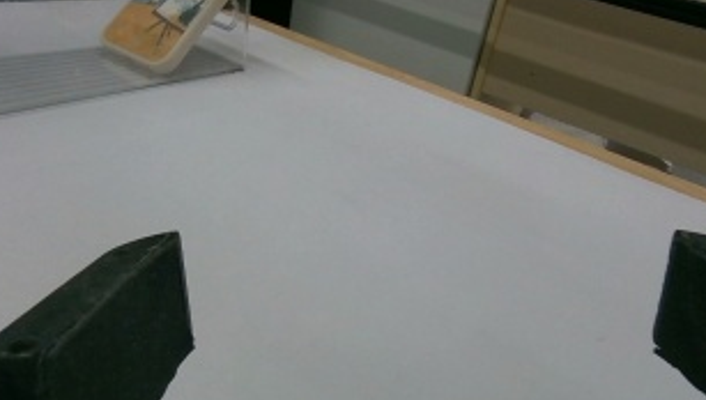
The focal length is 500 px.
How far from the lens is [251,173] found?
11.92 inches

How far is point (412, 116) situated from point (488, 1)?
44.75 inches

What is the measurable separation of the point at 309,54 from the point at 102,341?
1.638 feet

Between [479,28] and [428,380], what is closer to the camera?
[428,380]

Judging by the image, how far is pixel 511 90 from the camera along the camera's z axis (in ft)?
4.884

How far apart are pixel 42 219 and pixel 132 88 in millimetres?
170

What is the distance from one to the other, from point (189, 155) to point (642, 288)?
0.270 m

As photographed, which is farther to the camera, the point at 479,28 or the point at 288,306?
the point at 479,28

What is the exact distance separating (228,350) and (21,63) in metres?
0.302

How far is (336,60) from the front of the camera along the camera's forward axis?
0.530 meters

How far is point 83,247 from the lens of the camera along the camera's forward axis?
0.226 meters

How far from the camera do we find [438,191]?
317mm

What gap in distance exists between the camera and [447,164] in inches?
13.94

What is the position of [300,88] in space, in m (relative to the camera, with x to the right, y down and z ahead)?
(-0.045, -0.097, 0.441)

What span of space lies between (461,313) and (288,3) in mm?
1516

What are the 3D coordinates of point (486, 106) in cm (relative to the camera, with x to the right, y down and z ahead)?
(14.2, -9.9, 52.7)

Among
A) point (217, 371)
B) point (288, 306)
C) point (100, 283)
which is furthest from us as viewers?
point (288, 306)

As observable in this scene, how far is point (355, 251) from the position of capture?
251mm

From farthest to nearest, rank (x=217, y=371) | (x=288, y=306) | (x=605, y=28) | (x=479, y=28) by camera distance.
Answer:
(x=479, y=28) > (x=605, y=28) > (x=288, y=306) > (x=217, y=371)

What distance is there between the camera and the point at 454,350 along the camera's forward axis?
0.204m

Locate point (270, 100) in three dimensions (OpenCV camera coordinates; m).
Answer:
(-0.065, -0.079, 0.406)

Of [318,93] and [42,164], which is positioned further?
[318,93]

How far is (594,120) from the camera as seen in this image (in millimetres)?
1378
